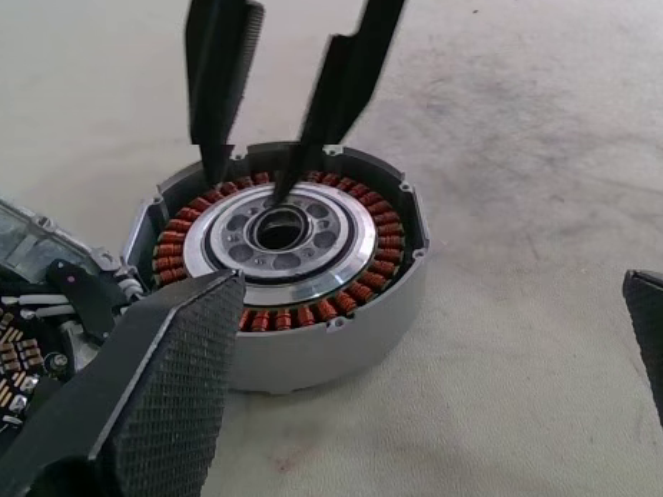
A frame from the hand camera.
**Question:** What's the depth to the point at (454, 414)?
**Answer:** 139mm

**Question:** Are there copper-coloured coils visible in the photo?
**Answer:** Yes, there are.

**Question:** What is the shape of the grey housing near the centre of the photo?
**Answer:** The grey housing is round.

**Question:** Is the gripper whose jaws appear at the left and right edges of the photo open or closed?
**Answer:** The gripper is open.

**Question:** From this vantage point, how far off is the point at (521, 301)?
**Answer:** 167mm

**Question:** What's the as-the-crow-flies distance from the point at (221, 305) to the spot at (281, 244)?
**Answer:** 62mm

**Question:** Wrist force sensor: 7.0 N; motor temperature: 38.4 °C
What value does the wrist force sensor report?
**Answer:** 7.0 N

